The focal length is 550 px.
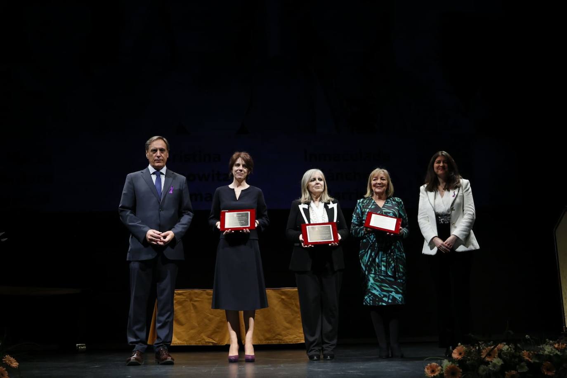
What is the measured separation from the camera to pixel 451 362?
7.79 feet

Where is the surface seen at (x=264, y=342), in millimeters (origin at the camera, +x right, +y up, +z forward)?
(-184, -1478, 5254)

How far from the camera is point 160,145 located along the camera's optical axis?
4.25 m

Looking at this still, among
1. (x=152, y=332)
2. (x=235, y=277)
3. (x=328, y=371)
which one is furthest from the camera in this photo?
(x=152, y=332)

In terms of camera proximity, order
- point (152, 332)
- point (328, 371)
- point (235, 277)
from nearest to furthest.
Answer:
point (328, 371) < point (235, 277) < point (152, 332)

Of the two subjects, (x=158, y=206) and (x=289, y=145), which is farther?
(x=289, y=145)

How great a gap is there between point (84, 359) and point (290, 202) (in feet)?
7.95

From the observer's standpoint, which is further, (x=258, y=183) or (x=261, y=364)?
(x=258, y=183)

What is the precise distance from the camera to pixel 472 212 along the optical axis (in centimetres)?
435

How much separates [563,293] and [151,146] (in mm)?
4508

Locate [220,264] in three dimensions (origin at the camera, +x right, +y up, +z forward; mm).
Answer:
(-499, -596, 4301)

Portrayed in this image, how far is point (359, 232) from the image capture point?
4418 mm

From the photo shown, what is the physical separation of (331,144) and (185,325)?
7.63 ft

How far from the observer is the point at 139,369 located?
12.3 ft

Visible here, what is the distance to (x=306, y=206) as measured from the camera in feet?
14.5

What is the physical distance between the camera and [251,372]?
362 centimetres

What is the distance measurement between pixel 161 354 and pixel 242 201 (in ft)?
4.27

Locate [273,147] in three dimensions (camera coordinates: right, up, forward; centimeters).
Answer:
(-10, 43, 570)

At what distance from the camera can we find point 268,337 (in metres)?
5.27

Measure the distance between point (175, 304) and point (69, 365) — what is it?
4.10 ft

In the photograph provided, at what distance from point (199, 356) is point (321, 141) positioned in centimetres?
245

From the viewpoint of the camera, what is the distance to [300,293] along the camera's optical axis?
4305 mm
